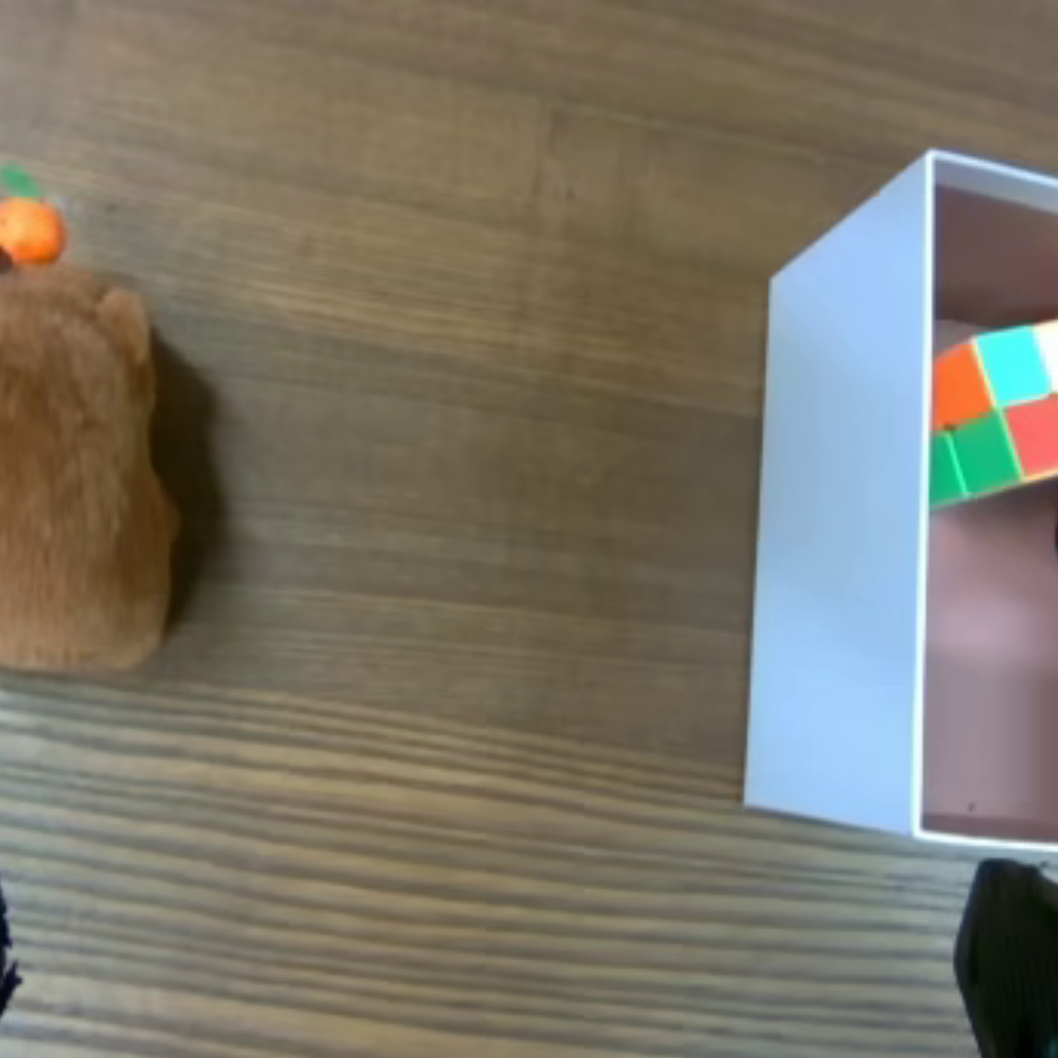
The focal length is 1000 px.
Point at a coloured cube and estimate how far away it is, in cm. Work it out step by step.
Location: (1028, 413)
Edges: (999, 334), (1035, 477)
Apparent span = sqrt((1035 - 999)^2 + (477 - 334)^2) = 147 px
True span ≈ 4.8 cm
Depth = focal length * true span / apparent span = 1000 * 4.8 / 147 = 32.7 cm
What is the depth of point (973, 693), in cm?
36.2
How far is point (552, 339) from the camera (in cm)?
34.6
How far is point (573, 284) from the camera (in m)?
0.352
